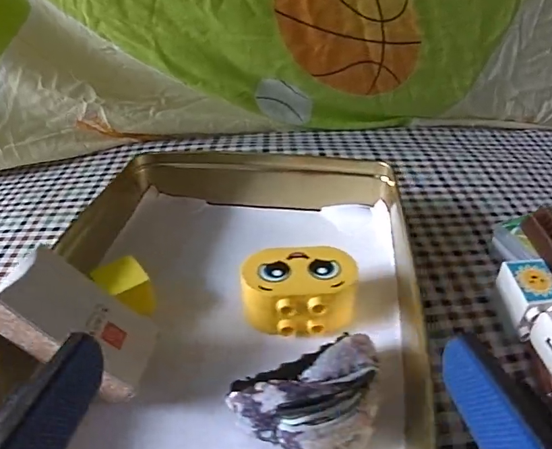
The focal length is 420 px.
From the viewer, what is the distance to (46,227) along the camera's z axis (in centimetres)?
31.9

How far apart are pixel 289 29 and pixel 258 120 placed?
11.4cm

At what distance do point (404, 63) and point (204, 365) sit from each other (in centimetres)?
35.2

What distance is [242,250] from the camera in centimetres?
27.9

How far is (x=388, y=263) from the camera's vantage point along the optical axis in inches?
10.20

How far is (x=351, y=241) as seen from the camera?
28.3 cm

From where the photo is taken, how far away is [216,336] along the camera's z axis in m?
0.218

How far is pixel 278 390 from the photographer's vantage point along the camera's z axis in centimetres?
15.4

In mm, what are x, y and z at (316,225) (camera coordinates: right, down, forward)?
(30, 1, 302)

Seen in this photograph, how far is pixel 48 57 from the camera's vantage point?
357mm

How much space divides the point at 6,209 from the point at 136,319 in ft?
0.856

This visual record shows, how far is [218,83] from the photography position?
40.5 cm

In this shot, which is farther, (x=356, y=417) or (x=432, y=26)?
(x=432, y=26)

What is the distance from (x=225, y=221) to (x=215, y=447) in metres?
0.177

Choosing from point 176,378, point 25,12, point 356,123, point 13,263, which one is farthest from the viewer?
point 356,123

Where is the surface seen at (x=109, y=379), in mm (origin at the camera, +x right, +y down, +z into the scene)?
(-74, 69, 164)

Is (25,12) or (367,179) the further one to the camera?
(25,12)

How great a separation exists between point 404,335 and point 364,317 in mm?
30

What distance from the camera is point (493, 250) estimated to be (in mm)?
273

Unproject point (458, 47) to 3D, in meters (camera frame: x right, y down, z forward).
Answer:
(0.199, -0.191, 0.387)

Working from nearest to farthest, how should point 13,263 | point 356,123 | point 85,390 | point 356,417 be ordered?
1. point 85,390
2. point 356,417
3. point 13,263
4. point 356,123

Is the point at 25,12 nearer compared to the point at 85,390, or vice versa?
the point at 85,390

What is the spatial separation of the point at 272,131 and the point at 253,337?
0.952 feet
